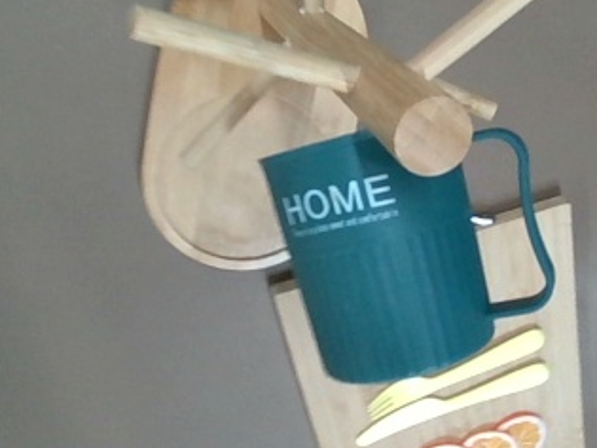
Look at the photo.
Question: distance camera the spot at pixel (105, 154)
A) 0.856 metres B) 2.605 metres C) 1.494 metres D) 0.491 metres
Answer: D

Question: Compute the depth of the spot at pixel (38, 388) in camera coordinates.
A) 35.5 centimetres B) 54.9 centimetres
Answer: B

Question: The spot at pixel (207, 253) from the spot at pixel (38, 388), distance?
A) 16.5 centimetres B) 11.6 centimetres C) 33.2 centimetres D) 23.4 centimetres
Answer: A

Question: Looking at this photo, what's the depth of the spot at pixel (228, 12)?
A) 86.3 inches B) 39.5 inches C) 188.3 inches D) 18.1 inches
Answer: D

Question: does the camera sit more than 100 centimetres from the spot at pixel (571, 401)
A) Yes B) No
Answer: B

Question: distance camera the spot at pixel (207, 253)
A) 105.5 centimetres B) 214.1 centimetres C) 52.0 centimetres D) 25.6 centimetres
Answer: C

